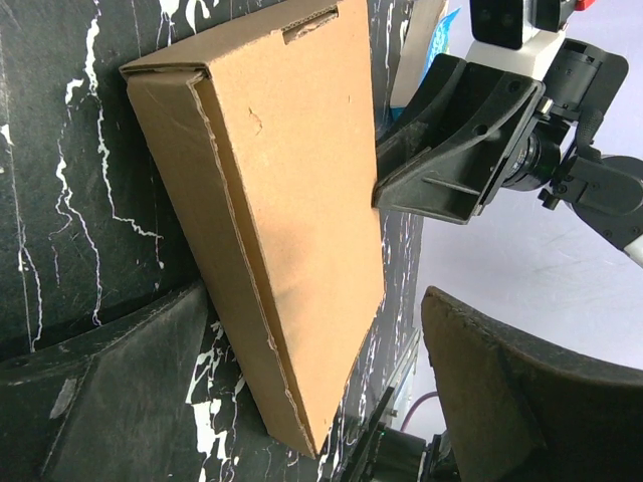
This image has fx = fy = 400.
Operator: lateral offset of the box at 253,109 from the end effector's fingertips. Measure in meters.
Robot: left: 0.016 meters
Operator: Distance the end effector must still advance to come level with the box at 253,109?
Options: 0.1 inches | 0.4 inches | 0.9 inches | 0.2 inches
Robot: 0.9 inches
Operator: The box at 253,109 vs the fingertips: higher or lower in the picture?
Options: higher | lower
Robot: higher
